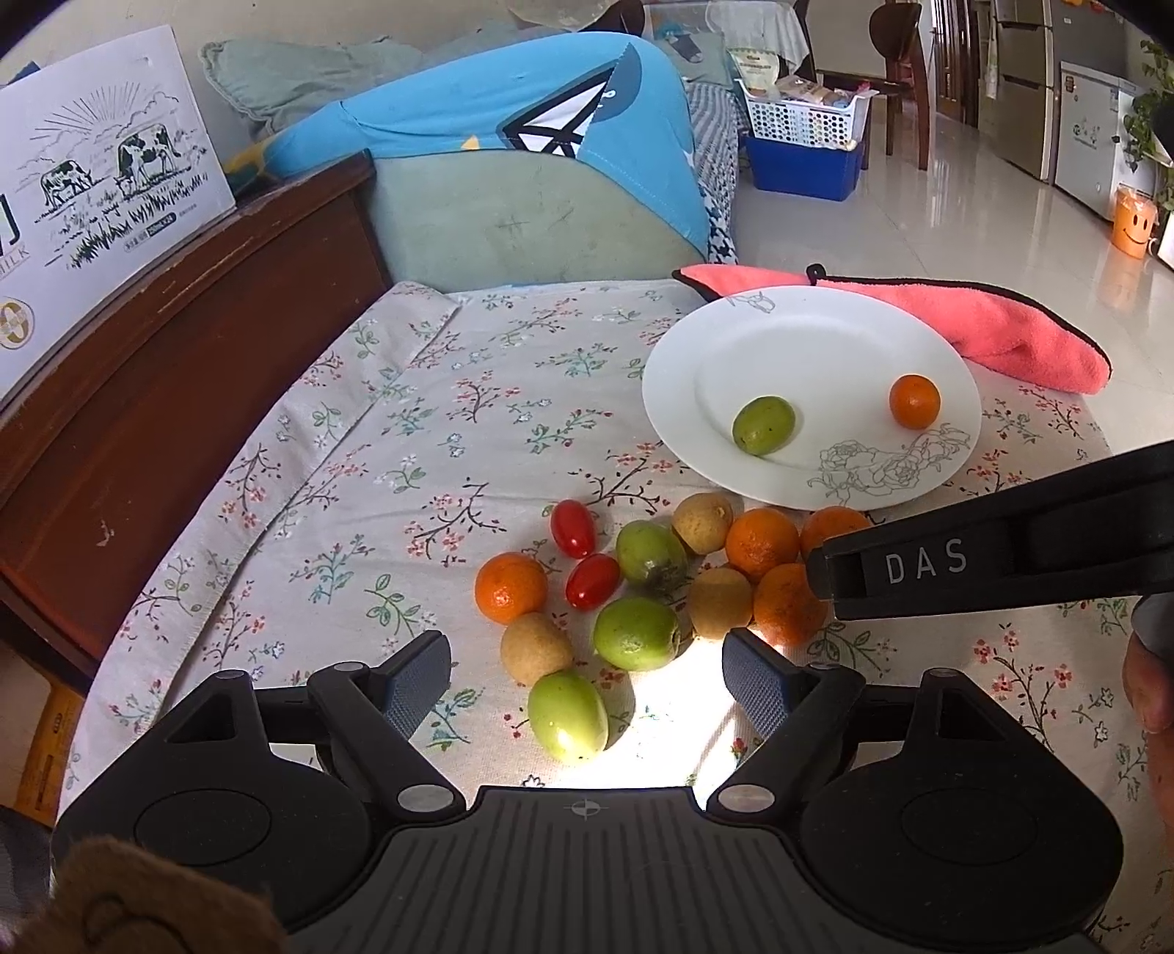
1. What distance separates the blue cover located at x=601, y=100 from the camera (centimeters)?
35.0 centimeters
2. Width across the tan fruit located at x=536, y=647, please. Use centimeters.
2.6 centimeters
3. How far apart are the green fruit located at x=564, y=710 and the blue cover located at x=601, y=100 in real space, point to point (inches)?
16.9 inches
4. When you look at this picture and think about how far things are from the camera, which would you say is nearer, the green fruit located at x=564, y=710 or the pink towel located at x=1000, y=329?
the green fruit
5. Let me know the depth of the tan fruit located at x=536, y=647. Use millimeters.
202 millimeters
